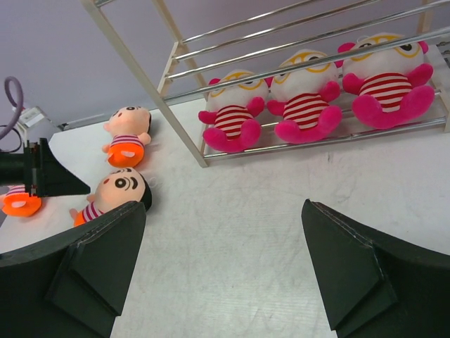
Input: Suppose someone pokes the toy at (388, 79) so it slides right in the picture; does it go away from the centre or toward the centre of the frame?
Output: away from the centre
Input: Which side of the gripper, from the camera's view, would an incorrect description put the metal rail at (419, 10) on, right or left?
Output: left
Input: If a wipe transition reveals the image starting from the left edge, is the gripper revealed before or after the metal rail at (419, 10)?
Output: before
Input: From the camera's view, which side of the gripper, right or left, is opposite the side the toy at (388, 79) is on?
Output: left
